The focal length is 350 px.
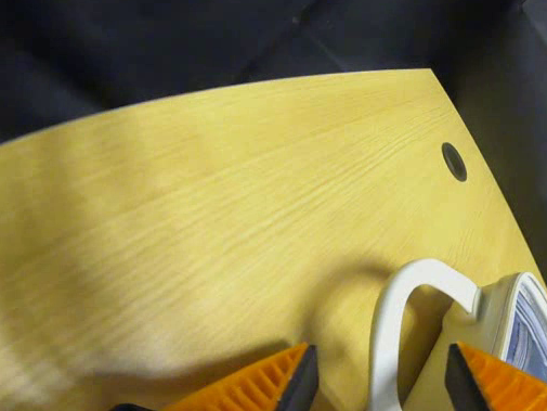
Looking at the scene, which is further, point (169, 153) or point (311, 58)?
point (311, 58)

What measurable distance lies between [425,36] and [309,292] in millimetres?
426

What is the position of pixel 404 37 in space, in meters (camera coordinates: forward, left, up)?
(0.404, -0.164, 0.272)

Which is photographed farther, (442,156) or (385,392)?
(442,156)

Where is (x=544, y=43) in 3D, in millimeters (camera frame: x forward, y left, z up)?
(282, -312, 240)

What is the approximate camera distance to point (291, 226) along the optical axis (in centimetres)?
16.4

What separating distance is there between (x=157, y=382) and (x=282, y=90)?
179 millimetres

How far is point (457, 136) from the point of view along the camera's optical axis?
14.59 inches

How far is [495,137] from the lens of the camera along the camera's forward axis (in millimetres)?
389

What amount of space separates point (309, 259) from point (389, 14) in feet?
1.400

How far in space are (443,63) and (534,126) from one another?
161 mm

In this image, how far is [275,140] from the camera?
178 mm

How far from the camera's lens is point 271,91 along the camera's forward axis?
0.190 m

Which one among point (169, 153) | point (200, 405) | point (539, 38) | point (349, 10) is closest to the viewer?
point (200, 405)

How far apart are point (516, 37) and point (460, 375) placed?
1.451ft

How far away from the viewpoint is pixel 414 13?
0.376m

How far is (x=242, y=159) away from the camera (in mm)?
161

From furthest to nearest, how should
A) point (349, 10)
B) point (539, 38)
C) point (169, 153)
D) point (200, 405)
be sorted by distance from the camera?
point (349, 10) > point (539, 38) > point (169, 153) > point (200, 405)

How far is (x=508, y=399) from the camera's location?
6.8 cm

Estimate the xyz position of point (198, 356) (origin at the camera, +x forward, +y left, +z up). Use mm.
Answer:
(115, 32, -61)

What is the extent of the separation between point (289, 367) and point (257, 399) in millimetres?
22

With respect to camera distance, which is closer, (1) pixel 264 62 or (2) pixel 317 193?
(2) pixel 317 193

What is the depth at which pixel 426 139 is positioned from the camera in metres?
0.305
